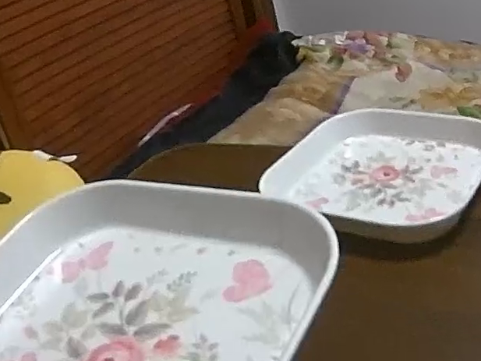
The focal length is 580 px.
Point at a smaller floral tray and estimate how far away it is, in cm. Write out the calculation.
Position in the image: (391, 173)
Endpoints: (278, 160), (479, 185)
Span in pixels = √((479 − 278)² + (185 − 160)²) = 203 px
Physical span ≈ 14.7 cm
Distance = focal length × physical span / span in pixels = 580 × 14.7 / 203 = 42.0 cm
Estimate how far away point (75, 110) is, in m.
1.002
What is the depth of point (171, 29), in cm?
117.6
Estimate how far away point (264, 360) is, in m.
0.173
